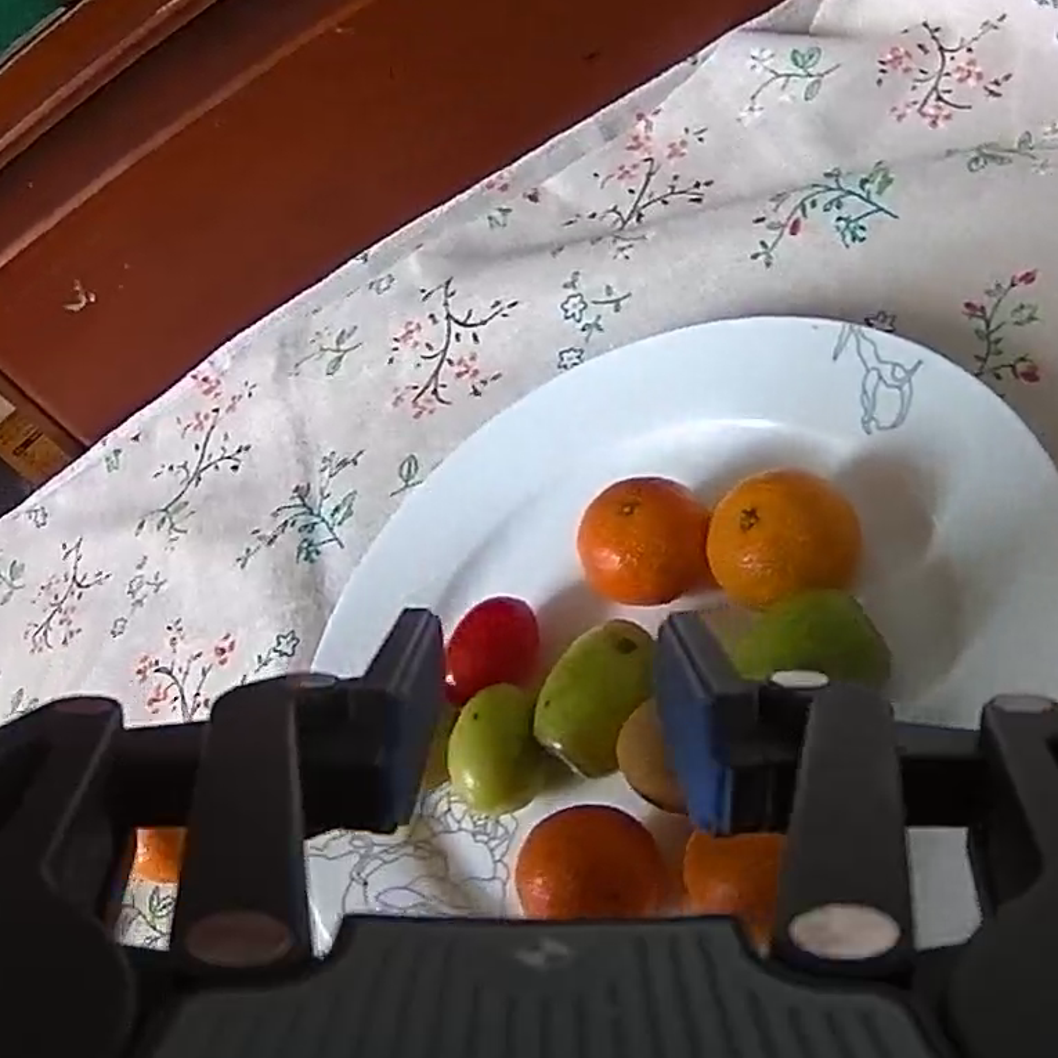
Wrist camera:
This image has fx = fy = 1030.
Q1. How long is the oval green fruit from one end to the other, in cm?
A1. 3.5

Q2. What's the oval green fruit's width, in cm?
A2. 2.1

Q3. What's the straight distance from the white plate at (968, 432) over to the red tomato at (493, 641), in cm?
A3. 12.5

